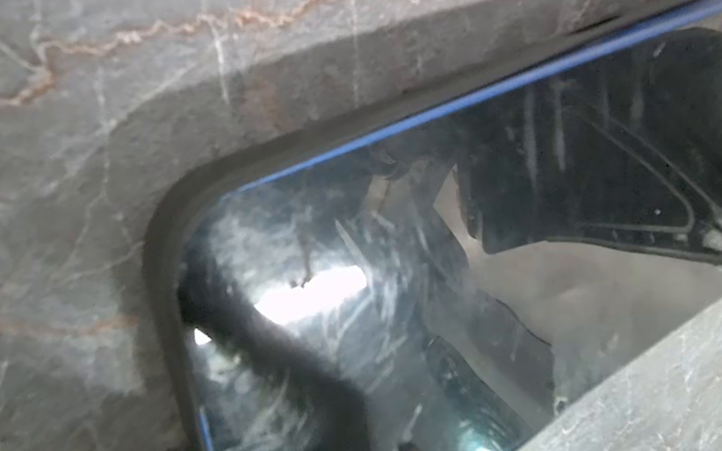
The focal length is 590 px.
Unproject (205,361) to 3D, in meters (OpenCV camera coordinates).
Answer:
(-0.023, 0.018, 0.085)

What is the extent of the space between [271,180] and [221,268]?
0.044 ft

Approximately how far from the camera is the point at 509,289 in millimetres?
118

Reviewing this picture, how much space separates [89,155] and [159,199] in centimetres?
1.2

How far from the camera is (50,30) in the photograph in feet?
0.23

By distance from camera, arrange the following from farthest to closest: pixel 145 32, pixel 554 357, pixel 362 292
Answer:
pixel 554 357 > pixel 362 292 > pixel 145 32

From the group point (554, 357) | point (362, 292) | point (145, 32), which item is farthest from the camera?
point (554, 357)

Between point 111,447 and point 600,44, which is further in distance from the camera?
point 600,44

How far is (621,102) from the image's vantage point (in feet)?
0.40

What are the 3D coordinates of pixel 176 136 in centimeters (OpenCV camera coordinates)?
(-2.8, -1.3, 8.4)

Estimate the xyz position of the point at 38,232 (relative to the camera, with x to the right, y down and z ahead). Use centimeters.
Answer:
(-4.4, 0.1, 7.6)

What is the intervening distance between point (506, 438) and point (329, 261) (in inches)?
2.45

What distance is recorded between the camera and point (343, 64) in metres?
0.10

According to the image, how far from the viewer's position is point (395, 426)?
0.363 feet

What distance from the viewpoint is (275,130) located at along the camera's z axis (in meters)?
0.09

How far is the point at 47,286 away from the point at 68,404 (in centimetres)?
1.8

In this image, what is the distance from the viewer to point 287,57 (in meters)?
0.09

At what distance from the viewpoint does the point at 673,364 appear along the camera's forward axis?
194mm

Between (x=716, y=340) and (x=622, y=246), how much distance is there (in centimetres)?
9.5

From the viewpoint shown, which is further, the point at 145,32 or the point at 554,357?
the point at 554,357

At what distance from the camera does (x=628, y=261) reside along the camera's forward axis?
0.453 ft

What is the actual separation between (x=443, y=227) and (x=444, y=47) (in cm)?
3.2

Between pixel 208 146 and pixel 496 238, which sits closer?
pixel 208 146
